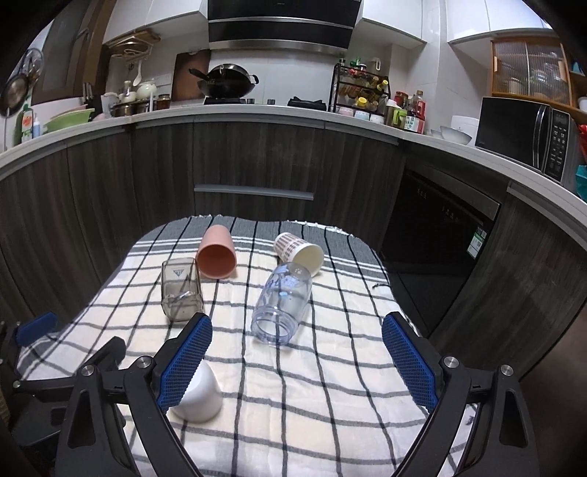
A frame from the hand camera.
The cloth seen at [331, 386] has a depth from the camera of twenty-five centimetres.
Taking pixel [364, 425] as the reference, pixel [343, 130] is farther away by sixty-eight centimetres.
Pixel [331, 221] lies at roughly one hundred twelve centimetres from the camera.
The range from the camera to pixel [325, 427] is twenty centimetres.
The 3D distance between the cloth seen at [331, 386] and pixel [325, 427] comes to six centimetres.
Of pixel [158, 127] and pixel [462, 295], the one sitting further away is pixel [158, 127].
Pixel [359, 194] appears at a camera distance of one hundred five centimetres.
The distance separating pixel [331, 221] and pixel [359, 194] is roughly twenty centimetres.
